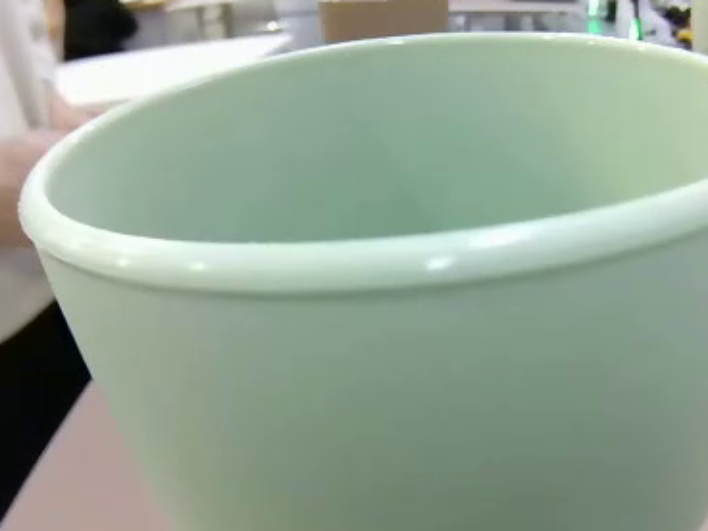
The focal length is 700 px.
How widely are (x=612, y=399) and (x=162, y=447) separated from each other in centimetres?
4.1

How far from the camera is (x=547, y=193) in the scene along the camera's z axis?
11.6 cm

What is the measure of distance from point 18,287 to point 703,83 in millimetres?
541

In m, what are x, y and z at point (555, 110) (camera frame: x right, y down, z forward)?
(0.033, -0.026, 0.110)

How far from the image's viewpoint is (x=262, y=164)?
0.113 meters

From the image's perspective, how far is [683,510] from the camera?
0.068 metres

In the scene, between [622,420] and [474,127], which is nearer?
[622,420]

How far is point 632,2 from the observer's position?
81.63 inches

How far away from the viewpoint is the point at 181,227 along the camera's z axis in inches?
4.03

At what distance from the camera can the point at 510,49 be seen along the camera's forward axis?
0.366ft

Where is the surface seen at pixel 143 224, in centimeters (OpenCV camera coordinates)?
(-3.0, -0.6, 9.6)

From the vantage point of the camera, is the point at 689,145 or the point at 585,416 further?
the point at 689,145

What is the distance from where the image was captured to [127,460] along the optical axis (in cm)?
29.1

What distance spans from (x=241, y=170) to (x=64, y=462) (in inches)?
9.33

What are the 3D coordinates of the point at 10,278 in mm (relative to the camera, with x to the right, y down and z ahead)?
(-273, 7, 513)

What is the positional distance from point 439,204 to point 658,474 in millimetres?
73

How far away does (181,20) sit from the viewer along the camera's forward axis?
12.897 feet

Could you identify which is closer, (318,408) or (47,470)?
(318,408)

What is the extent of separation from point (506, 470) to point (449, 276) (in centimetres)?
1.9

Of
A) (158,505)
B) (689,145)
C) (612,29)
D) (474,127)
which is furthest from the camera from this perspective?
(612,29)

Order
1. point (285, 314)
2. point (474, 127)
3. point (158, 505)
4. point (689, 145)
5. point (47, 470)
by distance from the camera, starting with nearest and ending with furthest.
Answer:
point (285, 314) < point (689, 145) < point (474, 127) < point (158, 505) < point (47, 470)

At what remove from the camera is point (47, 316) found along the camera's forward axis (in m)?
0.579

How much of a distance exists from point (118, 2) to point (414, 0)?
3822 mm
